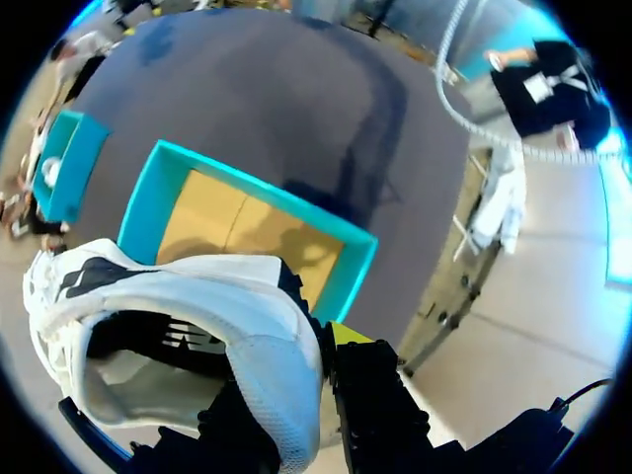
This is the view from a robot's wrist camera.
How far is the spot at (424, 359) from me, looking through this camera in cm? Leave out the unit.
124.2
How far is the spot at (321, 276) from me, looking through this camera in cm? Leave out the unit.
40.3
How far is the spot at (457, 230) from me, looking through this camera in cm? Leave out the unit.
129.6
